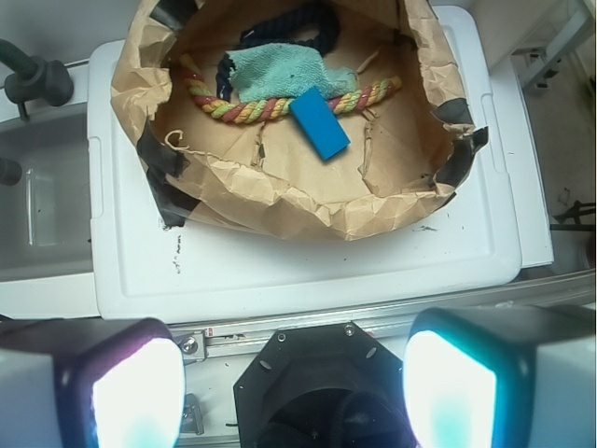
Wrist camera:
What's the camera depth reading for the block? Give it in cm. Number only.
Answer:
28.6
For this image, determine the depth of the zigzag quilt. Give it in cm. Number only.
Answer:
can't see any zigzag quilt
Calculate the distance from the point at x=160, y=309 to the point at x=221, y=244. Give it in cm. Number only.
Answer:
8.8
